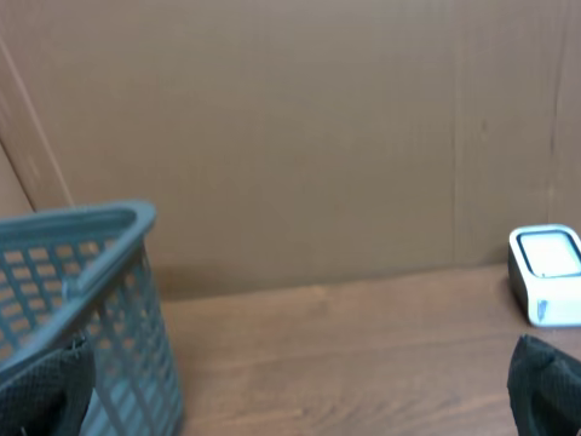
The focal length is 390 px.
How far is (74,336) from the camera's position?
0.286 meters

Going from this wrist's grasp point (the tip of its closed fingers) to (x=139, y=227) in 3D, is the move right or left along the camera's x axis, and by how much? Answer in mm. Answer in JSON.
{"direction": "left", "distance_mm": 142}

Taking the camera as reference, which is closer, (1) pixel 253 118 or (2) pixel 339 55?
(2) pixel 339 55

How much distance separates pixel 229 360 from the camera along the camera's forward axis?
1.915 ft

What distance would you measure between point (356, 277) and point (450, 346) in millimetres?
219

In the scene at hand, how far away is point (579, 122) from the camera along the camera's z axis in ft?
1.844

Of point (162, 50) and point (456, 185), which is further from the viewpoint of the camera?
point (456, 185)

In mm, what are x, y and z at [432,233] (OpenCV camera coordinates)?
(240, 26, 658)

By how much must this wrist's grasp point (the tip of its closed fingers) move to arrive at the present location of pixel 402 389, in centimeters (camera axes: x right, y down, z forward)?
(13.8, 17.8, 38.5)

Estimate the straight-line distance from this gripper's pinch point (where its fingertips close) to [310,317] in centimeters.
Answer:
55.3

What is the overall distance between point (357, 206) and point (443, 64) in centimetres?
24.6

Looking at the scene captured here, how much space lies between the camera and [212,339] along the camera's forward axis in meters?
0.633

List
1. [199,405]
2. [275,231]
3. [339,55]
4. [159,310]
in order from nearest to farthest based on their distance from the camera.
[159,310] → [199,405] → [339,55] → [275,231]

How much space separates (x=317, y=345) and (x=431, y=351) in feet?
0.519

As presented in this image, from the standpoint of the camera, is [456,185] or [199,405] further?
[456,185]

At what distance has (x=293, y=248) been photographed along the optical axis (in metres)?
0.699

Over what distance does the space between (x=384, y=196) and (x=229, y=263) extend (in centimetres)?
30.3

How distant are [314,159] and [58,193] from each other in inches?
18.01

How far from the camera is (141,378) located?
1.273 feet

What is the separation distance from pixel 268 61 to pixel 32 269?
41.6 centimetres

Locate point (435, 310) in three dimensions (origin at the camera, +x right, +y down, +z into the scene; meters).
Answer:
(0.219, 0.141, 0.591)

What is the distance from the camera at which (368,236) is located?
674mm

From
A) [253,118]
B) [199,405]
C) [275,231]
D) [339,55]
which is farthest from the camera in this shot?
[275,231]

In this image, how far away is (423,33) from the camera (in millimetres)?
533

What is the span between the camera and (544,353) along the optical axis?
0.248 ft

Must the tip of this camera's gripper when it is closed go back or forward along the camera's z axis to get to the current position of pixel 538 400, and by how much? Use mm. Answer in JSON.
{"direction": "back", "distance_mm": 20}

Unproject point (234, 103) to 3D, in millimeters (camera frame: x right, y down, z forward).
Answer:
(-86, -174, 601)
